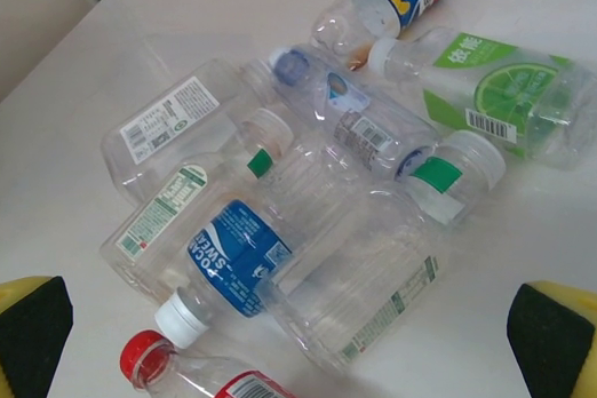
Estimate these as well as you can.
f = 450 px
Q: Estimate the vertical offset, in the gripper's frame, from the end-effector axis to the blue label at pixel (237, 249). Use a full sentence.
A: The up/down move of the end effector in its own frame that lines it up with the blue label at pixel (237, 249) is 10.4 centimeters down.
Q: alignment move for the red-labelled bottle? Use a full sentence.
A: To point right at the red-labelled bottle, I need to shift 5.9 centimeters left and 17.1 centimeters down.
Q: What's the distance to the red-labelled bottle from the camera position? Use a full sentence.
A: The red-labelled bottle sits 25.8 centimeters from the camera.
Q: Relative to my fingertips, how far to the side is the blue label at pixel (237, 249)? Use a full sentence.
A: The left/right gap between the gripper fingers and the blue label at pixel (237, 249) measures 2.9 centimeters left.
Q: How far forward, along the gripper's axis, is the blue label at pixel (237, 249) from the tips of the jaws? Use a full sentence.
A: The forward distance from the fingertips along the gripper's pointing direction to the blue label at pixel (237, 249) is 13.8 centimeters.
